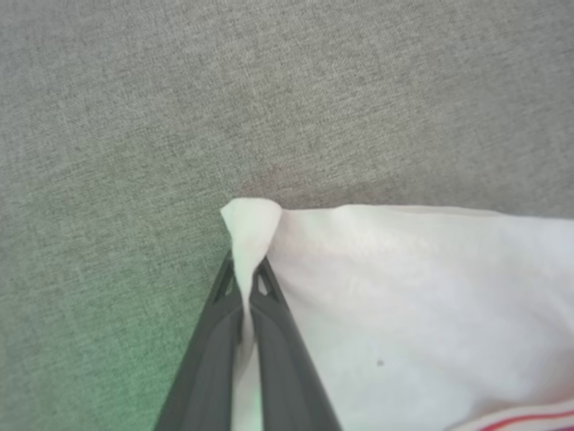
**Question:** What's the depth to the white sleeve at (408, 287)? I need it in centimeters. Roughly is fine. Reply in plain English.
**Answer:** The camera is 11 cm from the white sleeve at (408, 287).

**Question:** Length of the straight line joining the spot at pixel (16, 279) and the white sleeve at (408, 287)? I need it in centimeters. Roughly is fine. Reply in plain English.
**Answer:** approx 14 cm

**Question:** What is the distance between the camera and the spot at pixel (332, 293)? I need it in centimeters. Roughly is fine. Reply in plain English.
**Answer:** Its depth is about 10 cm.

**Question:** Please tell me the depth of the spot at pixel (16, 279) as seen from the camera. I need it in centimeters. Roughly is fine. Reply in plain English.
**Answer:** The camera is 10 cm from the spot at pixel (16, 279).

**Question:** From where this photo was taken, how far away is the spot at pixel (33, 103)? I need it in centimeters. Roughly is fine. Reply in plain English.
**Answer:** Approximately 10 cm.

